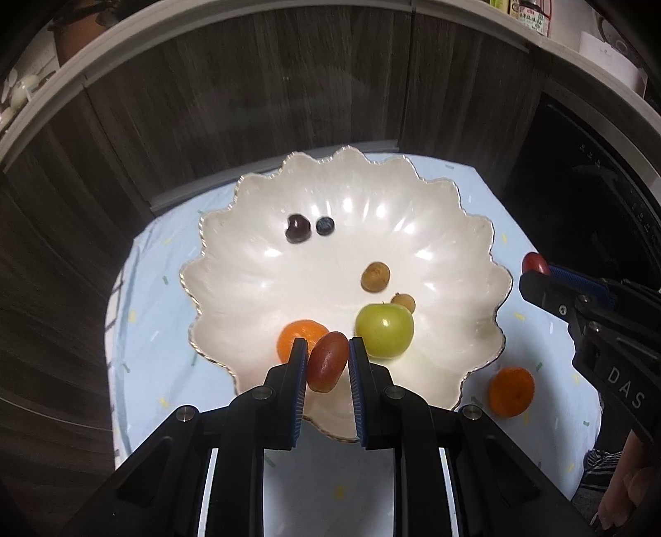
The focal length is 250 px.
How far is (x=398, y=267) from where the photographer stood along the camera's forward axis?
0.860 ft

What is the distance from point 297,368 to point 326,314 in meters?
0.15

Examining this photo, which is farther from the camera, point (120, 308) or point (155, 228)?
point (155, 228)

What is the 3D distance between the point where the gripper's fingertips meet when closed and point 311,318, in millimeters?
108

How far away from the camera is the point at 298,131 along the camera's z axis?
436mm

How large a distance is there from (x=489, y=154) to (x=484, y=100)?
192 millimetres

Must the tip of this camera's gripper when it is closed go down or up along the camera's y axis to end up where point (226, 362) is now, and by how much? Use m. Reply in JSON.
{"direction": "down", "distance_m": 0.024}

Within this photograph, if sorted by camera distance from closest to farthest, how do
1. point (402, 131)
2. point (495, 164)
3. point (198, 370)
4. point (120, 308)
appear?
point (198, 370) → point (120, 308) → point (402, 131) → point (495, 164)

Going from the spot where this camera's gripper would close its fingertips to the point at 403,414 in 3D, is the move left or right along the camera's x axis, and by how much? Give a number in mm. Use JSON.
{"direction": "right", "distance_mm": 22}

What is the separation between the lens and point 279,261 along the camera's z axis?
0.887 ft

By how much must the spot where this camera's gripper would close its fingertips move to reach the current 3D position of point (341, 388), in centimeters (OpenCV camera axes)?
(1.1, 4.8, 5.2)

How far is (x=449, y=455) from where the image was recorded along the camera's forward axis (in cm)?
5.8

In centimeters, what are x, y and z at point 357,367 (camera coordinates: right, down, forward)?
(1.2, 3.4, 9.4)

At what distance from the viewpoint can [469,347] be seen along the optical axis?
17.7 centimetres

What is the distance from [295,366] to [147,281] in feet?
0.91

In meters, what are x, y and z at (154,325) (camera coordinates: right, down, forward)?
(-0.196, 0.050, 0.236)

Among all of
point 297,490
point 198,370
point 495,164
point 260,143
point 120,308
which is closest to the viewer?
point 297,490

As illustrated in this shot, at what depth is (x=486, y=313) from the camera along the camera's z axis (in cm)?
18.3

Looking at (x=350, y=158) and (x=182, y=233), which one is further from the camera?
(x=182, y=233)

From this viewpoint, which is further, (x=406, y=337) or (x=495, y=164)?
(x=495, y=164)

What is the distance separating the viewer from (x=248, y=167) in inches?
18.40

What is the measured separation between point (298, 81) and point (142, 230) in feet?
1.61

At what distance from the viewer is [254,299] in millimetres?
242

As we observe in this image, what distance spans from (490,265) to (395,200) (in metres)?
0.13

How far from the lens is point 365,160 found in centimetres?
27.2

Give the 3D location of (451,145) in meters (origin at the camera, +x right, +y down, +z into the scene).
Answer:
(0.319, -0.348, 0.530)

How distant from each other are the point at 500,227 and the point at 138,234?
744 mm
